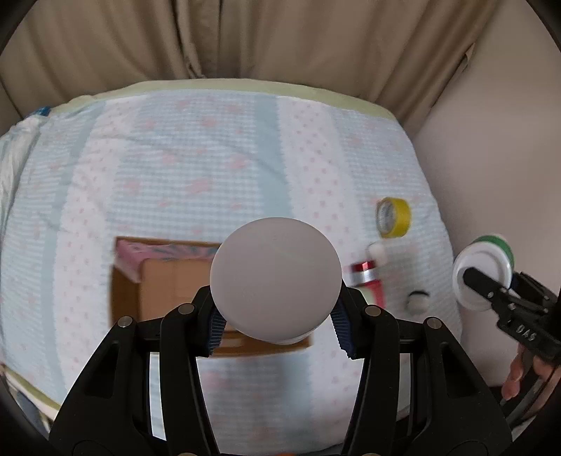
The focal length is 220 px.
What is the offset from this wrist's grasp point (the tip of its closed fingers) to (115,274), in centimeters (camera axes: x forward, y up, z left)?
(14.4, -6.3, 27.7)

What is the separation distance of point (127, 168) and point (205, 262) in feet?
0.995

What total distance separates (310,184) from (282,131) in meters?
0.181

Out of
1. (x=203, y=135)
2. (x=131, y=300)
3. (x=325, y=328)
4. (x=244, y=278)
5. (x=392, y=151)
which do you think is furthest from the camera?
(x=392, y=151)

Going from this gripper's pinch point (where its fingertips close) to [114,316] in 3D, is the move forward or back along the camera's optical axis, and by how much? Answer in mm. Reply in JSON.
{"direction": "forward", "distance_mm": 116}

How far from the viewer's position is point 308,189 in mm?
501

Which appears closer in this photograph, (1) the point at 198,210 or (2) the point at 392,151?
(1) the point at 198,210

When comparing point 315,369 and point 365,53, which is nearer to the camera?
point 315,369

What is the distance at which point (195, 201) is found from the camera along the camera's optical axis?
425 mm

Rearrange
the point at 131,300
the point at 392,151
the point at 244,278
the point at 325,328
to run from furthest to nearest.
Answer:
the point at 392,151, the point at 325,328, the point at 131,300, the point at 244,278

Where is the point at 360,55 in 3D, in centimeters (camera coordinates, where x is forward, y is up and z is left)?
(54.8, 55.1, -27.3)

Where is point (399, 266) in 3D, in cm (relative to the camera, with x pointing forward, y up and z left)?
(47.2, -12.3, -29.6)

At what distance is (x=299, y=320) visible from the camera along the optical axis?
7.8 cm

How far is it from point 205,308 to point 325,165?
51.7 cm

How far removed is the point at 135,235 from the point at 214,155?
25.7cm

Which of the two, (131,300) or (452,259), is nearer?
(131,300)

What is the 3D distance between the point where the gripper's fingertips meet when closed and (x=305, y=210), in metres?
0.352

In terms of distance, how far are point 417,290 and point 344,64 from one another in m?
0.734

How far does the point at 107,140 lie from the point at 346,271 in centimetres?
70.4

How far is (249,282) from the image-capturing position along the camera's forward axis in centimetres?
8.6

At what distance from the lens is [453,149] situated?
2.021ft

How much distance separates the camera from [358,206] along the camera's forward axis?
516 millimetres

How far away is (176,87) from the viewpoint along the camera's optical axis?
0.573 meters

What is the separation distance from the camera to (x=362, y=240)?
1.567ft

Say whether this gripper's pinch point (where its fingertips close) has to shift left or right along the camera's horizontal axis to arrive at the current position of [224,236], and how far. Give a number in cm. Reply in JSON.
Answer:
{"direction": "left", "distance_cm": 10.9}

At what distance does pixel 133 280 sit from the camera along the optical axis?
0.327m

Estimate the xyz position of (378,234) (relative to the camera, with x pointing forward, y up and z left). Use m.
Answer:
(0.496, -0.045, -0.241)
